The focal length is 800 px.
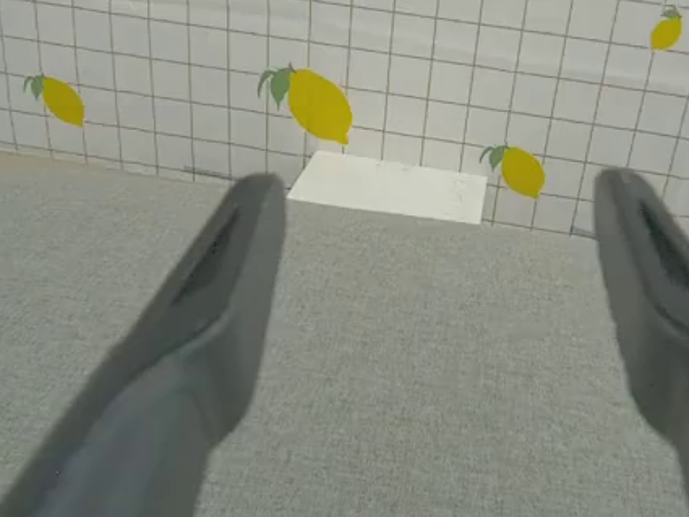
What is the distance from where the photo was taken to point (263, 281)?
0.308 ft

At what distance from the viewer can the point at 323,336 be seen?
34.9 cm

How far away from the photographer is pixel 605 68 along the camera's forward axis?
0.85 metres

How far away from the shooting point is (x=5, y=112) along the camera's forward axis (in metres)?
1.05

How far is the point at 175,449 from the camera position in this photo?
0.08 metres

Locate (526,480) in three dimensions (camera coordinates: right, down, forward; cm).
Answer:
(6.3, 7.7, 28.6)

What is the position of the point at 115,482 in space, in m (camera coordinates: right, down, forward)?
(-0.019, 0.018, 0.070)

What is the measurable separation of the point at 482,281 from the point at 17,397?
0.692 ft

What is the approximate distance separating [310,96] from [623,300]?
879 millimetres

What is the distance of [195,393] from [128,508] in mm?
14

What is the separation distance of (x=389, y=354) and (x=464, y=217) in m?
0.54

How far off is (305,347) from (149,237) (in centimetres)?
12.4

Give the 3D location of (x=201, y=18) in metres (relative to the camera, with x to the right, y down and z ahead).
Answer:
(-0.169, -0.283, 0.917)

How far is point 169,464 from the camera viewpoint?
0.08 m

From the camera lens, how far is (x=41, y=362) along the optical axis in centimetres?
33.3

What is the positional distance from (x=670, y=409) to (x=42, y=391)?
0.28 m

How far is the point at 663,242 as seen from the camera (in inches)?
3.55

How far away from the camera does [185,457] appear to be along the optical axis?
0.08 m
